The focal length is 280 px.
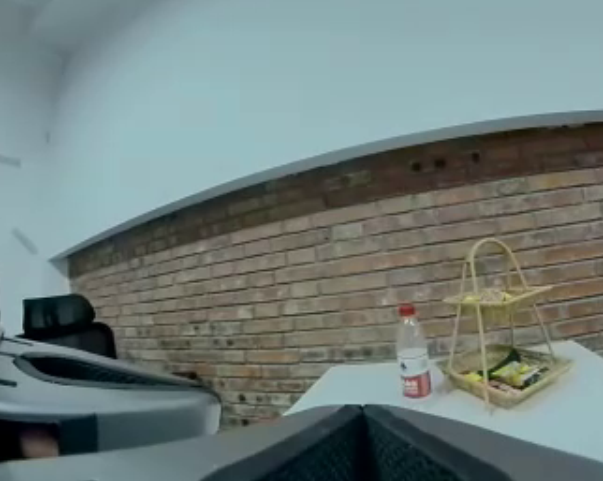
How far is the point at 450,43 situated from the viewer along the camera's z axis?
0.699 m

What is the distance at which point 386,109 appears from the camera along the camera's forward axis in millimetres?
776

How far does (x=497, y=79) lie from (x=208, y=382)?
1553mm

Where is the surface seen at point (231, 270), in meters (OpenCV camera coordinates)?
(-0.282, 0.117, 1.141)

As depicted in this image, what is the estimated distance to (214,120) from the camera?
3.486ft

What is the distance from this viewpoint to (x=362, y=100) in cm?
81.0

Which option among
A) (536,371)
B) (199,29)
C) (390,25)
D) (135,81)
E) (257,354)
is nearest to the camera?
(536,371)

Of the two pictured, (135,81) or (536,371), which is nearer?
(536,371)

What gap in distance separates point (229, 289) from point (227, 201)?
35.4 centimetres

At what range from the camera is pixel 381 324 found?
2.830 ft

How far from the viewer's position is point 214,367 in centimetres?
116.0

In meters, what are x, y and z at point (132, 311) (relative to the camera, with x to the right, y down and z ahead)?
(-0.924, 0.360, 1.441)

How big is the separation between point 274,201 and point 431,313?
684 mm

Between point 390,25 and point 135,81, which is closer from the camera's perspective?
point 390,25

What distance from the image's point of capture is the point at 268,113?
3.131 feet

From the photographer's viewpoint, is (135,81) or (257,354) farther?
(135,81)

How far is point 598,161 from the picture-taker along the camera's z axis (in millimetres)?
583

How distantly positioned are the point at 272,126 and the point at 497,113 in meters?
0.693

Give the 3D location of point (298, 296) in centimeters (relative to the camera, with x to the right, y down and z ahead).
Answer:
(-1.3, 19.9, 100.1)

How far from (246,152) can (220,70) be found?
41.9 centimetres

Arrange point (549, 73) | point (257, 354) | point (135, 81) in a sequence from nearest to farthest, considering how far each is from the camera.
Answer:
1. point (549, 73)
2. point (257, 354)
3. point (135, 81)

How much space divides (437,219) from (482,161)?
0.238 m

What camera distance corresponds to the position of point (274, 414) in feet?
3.338
